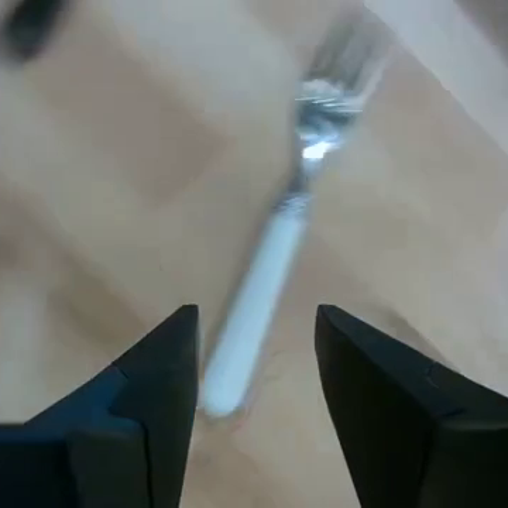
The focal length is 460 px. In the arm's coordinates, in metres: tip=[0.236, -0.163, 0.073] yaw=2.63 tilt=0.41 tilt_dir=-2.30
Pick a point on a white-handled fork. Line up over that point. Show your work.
White-handled fork: pixel (278, 268)
Going straight down, the gripper lands at: (232, 307)
Error right in the picture ≈ 0.018 m
Error up in the picture ≈ 0.016 m
Picture right, in the arm's axes = (cos(yaw), sin(yaw)) = (cos(2.63), sin(2.63)) = (-0.872, 0.490)
Picture up, in the arm's axes = (-sin(yaw), cos(yaw)) = (-0.490, -0.872)
Move = error right · picture right + error up · picture up = 0.018 · (-0.872, 0.490) + 0.016 · (-0.490, -0.872) = (-0.024, -0.005) m
New position = tip + move = (0.236, -0.163) + (-0.024, -0.005) = (0.212, -0.168) m
Length of the move = √((-0.024)² + (-0.005)²) = 0.025 m
Lined up already (within 0.02 m)? 0.025 ≥ 0.02, so no
